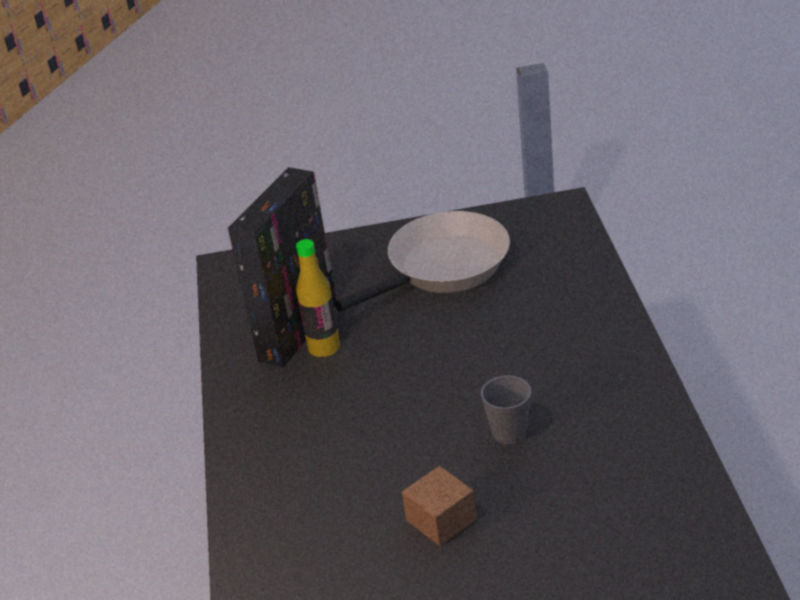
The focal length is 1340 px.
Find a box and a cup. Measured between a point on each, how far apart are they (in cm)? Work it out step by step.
Box: at (278, 261), depth ~ 236.1 cm
Cup: at (507, 407), depth ~ 216.1 cm
Gap in the image plane ~ 45.7 cm
Depth gap = 236.1 - 216.1 = 20.0 cm
Distance = sqrt(gap in the image plane**2 + depth gap**2) = sqrt(45.7**2 + 20.0**2) = 49.9 cm
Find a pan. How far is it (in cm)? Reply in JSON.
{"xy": [440, 255], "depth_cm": 267.3}
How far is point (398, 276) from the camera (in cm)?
255.6
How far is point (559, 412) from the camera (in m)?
2.270
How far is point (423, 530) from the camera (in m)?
2.077
